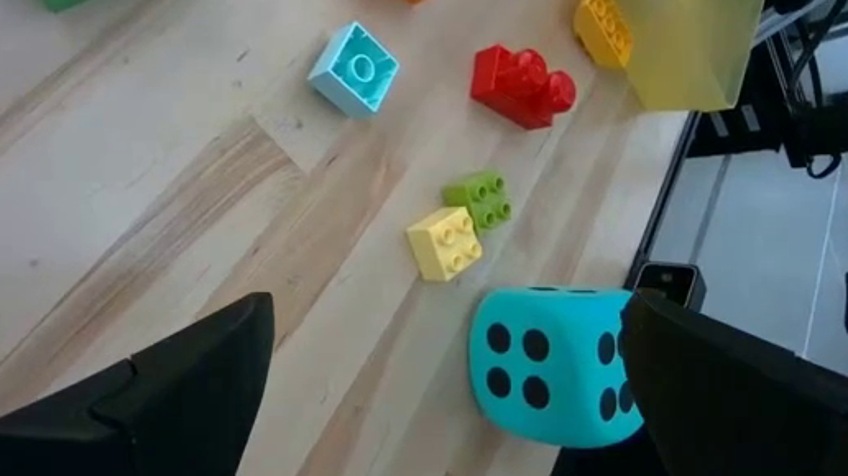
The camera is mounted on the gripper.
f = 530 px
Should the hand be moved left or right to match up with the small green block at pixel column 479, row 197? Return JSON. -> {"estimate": "right"}
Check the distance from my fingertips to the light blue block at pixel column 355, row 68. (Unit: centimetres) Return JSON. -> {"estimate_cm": 18.2}
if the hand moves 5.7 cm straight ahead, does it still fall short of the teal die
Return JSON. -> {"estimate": true}
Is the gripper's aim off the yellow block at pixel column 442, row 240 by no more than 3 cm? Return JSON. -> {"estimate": false}
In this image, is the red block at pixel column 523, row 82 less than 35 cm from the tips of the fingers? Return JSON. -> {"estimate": true}
